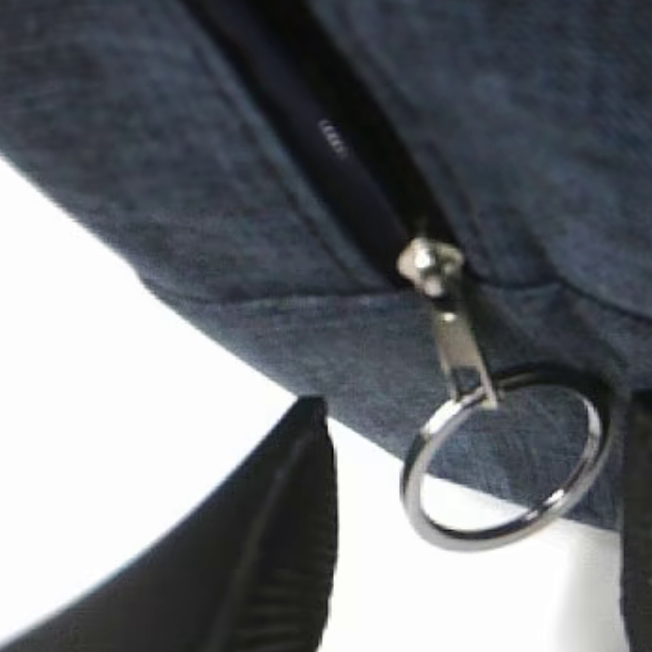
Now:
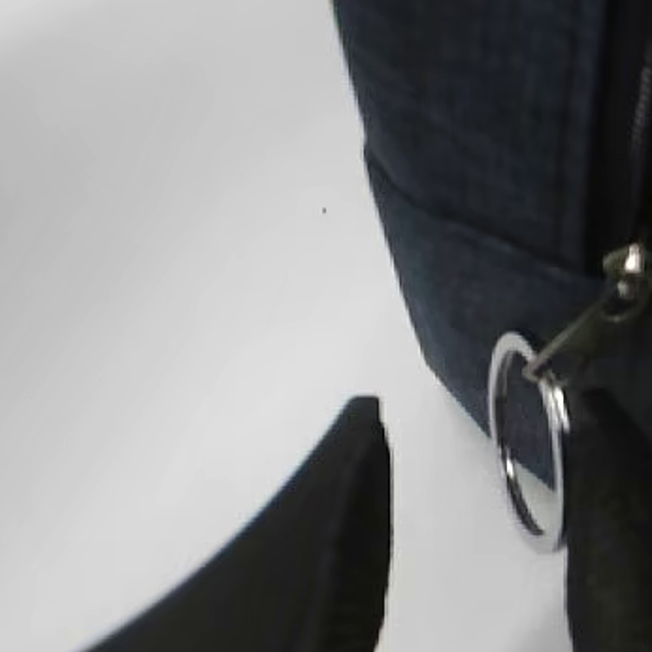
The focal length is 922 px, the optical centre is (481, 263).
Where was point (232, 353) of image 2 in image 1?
[198, 445]
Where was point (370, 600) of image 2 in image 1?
on the gripper
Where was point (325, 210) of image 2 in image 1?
hidden
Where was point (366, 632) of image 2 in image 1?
on the gripper
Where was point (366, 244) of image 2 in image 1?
hidden
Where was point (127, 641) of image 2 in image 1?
on the gripper
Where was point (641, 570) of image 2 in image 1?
on the gripper
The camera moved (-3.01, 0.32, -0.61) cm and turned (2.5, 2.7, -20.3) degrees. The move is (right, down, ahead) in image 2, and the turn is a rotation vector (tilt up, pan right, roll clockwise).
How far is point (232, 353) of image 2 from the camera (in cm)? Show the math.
Same point in image 1: (198, 445)
Lens distortion: small
With the camera's turn undone = (198, 445) rotated by (-2.5, -2.7, 20.3) degrees = (94, 369)
Disparity in x = 94 - 232 = -138 px
Pixels from centre = 94 - 481 = -387 px
Depth = (focal length * move right - pixels from centre * move ahead) / disparity = (922 * (-3.01) - (-387) * (-0.61)) / (-138) = (-2775.22 - 236.07) / (-138) = -3011.29 / (-138) = 21.8 cm
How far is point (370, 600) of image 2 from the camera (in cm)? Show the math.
Same point in image 1: it moves with the camera, so can't triangulate
Depth ~ 10.3 cm
